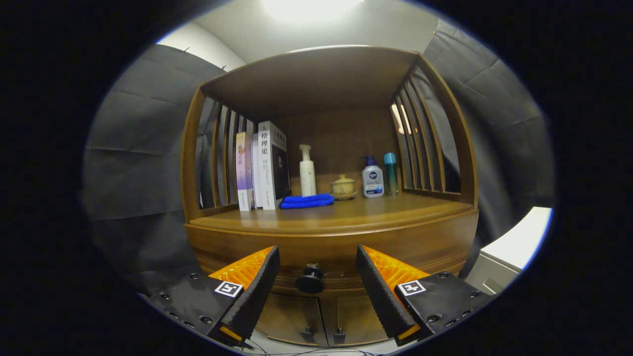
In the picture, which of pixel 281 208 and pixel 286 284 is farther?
pixel 281 208

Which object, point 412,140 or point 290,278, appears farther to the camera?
point 412,140

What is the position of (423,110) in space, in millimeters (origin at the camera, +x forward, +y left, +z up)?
(291, -248, 206)

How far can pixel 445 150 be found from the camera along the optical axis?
0.27m

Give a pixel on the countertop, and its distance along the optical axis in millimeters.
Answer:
(346, 214), 281 millimeters

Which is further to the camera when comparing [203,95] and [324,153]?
[324,153]

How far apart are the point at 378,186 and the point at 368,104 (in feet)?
1.12

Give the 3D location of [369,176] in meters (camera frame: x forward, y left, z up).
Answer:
(0.454, -0.142, 0.028)

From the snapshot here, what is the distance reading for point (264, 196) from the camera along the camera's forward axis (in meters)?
0.40

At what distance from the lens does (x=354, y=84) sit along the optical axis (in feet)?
1.22

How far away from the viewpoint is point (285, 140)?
0.53 meters

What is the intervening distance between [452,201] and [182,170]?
54.0 cm

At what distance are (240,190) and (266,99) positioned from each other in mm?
319

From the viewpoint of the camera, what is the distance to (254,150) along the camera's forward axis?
0.42 metres

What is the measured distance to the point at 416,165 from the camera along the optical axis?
1.335 ft

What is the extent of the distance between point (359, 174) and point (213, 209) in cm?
46.5

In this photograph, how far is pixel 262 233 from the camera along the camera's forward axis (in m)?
0.22

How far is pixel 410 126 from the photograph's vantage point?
38.1cm
